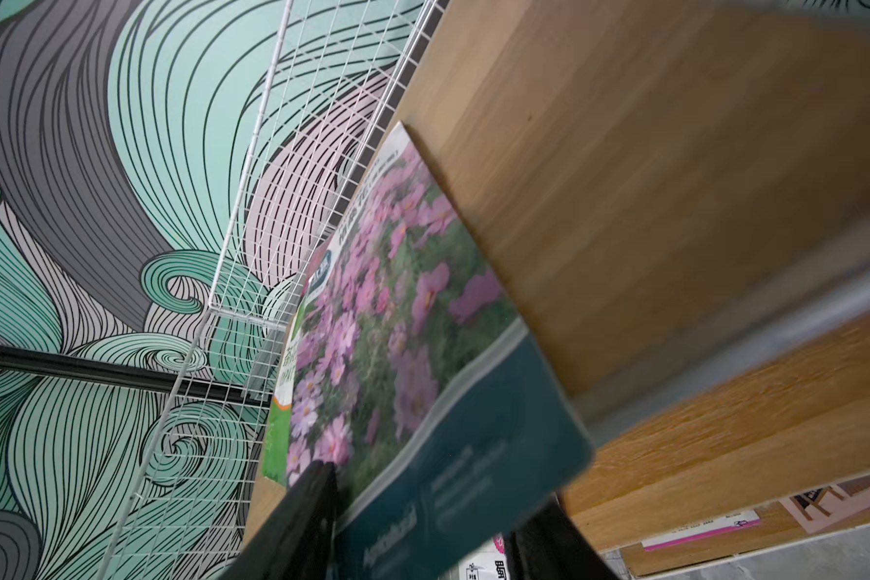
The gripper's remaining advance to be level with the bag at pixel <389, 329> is 3 cm.
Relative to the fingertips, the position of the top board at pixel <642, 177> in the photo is higher.
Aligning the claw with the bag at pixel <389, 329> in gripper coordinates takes 1 cm left and 3 cm up.
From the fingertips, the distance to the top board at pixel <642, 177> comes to 9 cm.
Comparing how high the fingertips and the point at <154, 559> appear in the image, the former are higher.
